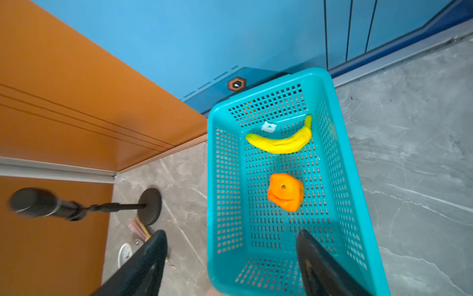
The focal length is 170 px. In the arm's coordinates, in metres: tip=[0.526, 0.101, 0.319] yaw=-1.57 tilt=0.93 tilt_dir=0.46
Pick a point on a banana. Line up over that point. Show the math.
Banana: at (289, 145)
Going straight down, the gripper lands at: (304, 213)
Offset right in the picture ≈ -0.006 m
Offset up in the picture ≈ 0.129 m
Picture right, in the arm's axes = (cos(yaw), sin(yaw)) = (cos(-1.57), sin(-1.57)) = (0.001, -1.000)
Picture up, in the arm's axes = (-sin(yaw), cos(yaw)) = (1.000, 0.001)
Move = offset right × picture right + offset up × picture up = -0.006 × (0.001, -1.000) + 0.129 × (1.000, 0.001) = (0.129, 0.006) m
New position = tip + move = (0.526, 0.101) + (0.129, 0.006) = (0.655, 0.107) m
Length of the move = √(0.129² + 0.006²) = 0.129 m
Lined up before moving (within 0.02 m)? 0.129 ≥ 0.02, so no
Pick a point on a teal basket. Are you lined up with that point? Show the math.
Teal basket: at (252, 229)
Going straight down, the gripper lands at: (304, 213)
Offset right in the picture ≈ -0.119 m
Offset up in the picture ≈ -0.035 m
Picture right, in the arm's axes = (cos(yaw), sin(yaw)) = (cos(-1.57), sin(-1.57)) = (0.001, -1.000)
Picture up, in the arm's axes = (-sin(yaw), cos(yaw)) = (1.000, 0.001)
Move = offset right × picture right + offset up × picture up = -0.119 × (0.001, -1.000) + (-0.035) × (1.000, 0.001) = (-0.035, 0.119) m
New position = tip + move = (0.526, 0.101) + (-0.035, 0.119) = (0.491, 0.220) m
Length of the move = √((-0.035)² + 0.119²) = 0.124 m
Lined up (within 0.02 m)? 0.124 ≥ 0.02, so no
